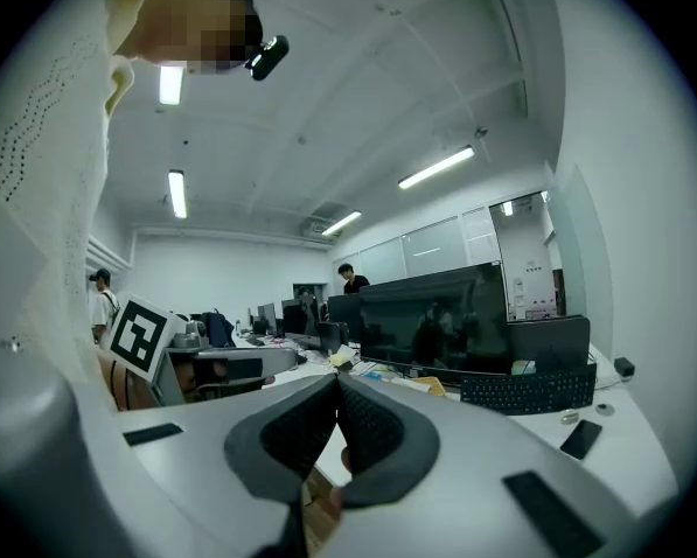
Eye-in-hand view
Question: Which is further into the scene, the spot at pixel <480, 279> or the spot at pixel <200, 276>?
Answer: The spot at pixel <200, 276>

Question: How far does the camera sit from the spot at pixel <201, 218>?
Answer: 3.09 metres

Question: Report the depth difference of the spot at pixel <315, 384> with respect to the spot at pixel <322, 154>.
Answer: -2.43 metres

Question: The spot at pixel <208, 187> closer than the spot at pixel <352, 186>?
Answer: Yes

